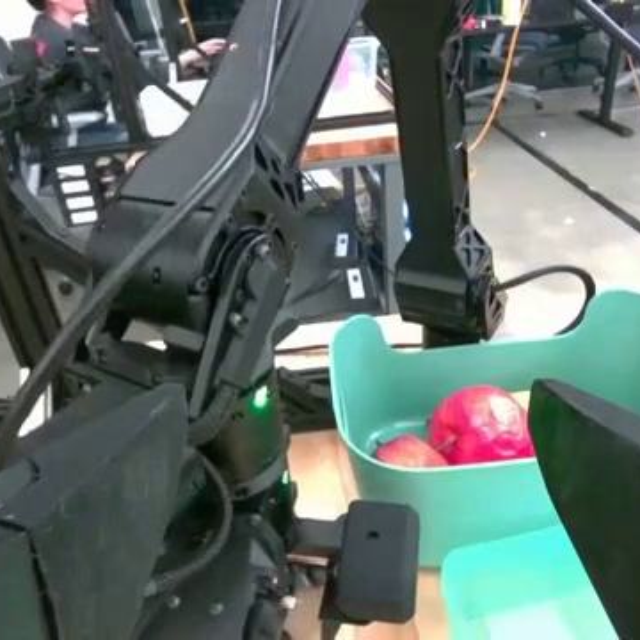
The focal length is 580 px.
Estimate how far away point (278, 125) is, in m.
0.245
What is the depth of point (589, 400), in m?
0.094
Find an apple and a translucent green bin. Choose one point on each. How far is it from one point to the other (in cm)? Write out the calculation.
Apple: pixel (404, 452), depth: about 42.5 cm
Translucent green bin: pixel (480, 504), depth: about 34.9 cm
Gap across the image: about 3.7 cm
Depth gap = 42.5 - 34.9 = 7.6 cm
Total distance = sqrt(gap across the image^2 + depth gap^2) = sqrt(3.7^2 + 7.6^2) = 8.5 cm
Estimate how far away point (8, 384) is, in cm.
208.2
